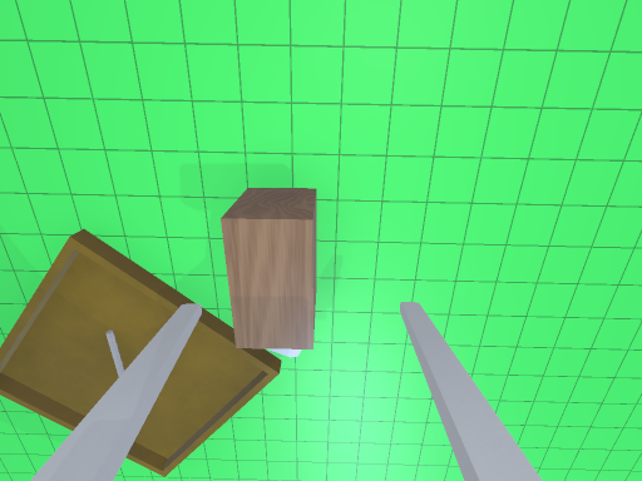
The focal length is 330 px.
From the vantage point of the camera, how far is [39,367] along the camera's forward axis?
0.31 metres

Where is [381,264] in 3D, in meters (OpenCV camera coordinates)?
(0.049, 0.020, 0.267)

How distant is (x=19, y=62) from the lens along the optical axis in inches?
8.41

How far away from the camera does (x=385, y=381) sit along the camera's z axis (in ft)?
1.04

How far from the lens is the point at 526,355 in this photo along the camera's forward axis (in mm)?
301

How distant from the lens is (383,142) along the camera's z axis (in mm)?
230

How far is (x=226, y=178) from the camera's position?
0.24 m

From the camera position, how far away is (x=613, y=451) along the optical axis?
0.35 m

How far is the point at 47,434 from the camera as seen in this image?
1.159 ft

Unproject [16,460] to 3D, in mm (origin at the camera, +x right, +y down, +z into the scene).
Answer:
(-340, 246, 371)

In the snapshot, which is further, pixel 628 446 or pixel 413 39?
pixel 628 446

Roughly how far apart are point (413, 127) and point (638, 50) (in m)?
0.14

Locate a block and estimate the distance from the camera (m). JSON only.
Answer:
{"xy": [272, 267], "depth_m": 0.193}

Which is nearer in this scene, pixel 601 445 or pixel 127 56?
pixel 127 56

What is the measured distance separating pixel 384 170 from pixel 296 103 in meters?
0.08

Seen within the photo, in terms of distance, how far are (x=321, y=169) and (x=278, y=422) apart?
10.35 inches

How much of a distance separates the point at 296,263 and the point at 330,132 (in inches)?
3.82

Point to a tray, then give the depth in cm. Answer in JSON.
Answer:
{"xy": [80, 363], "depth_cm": 31.0}

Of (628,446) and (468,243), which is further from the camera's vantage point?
(628,446)
